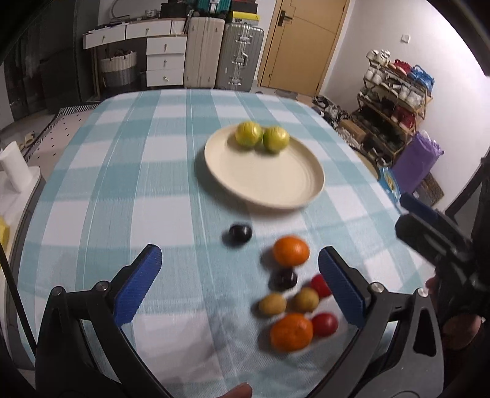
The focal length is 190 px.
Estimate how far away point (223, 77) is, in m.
1.481
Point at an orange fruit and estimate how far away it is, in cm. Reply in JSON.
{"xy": [291, 333], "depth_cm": 12.6}
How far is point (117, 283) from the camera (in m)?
0.062
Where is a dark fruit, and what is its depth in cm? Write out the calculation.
Position in the image: (240, 232)
Edge pixels: (228, 234), (252, 234)
Size in the image = 252 - 228 = 24 px
Physical size ≈ 2.6 cm
Depth = focal length · physical size / size in the image = 190 · 2.6 / 24 = 20.6 cm
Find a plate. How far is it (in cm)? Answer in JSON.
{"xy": [288, 178], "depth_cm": 30.1}
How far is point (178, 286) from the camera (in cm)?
16.7
